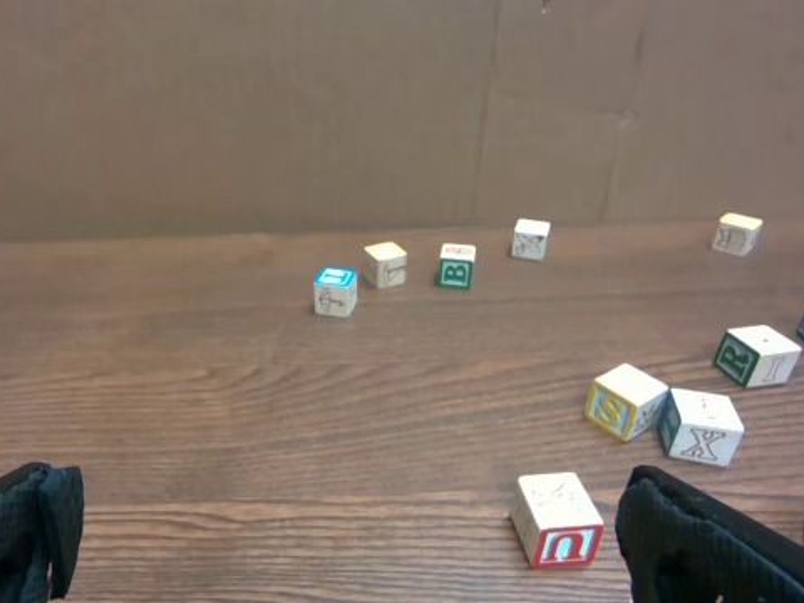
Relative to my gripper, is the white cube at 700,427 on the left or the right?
From what I can see, right.

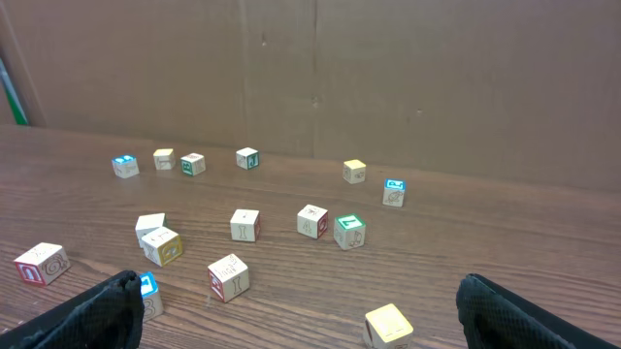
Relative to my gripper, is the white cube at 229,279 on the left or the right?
From what I can see, left.

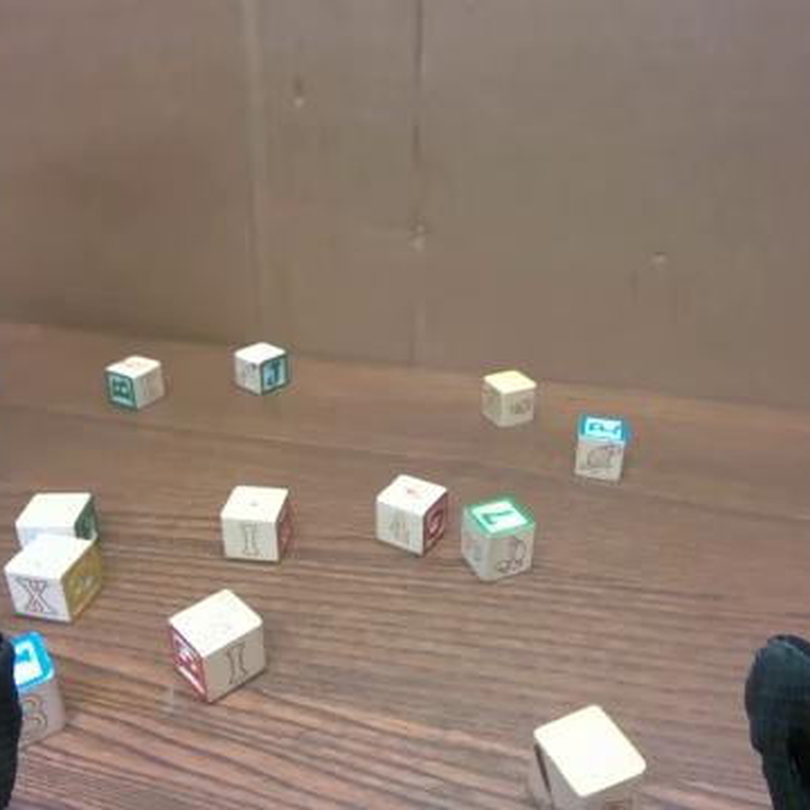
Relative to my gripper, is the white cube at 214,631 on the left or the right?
From what I can see, left.

